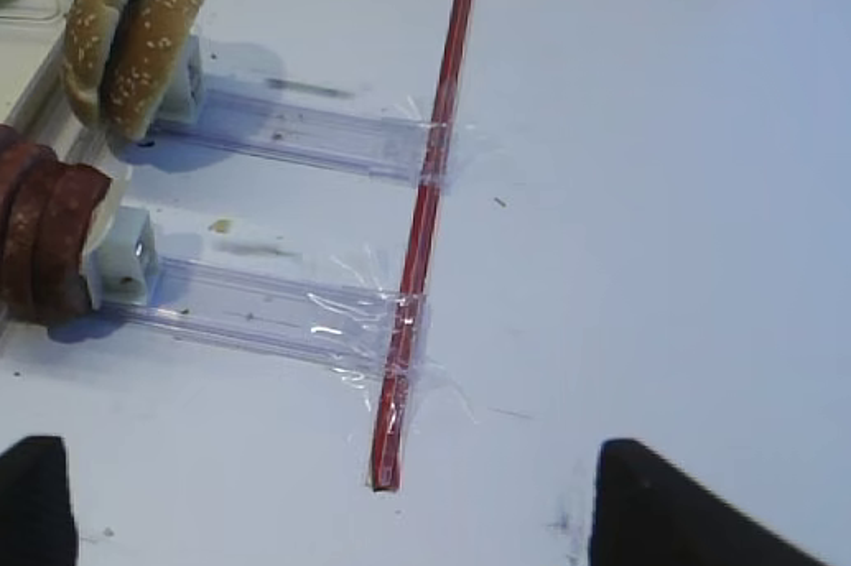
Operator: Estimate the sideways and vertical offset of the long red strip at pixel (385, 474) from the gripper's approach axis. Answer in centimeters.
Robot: right: 2.1 cm / down: 10.5 cm
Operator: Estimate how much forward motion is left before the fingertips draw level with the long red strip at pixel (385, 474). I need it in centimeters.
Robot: 15.3 cm
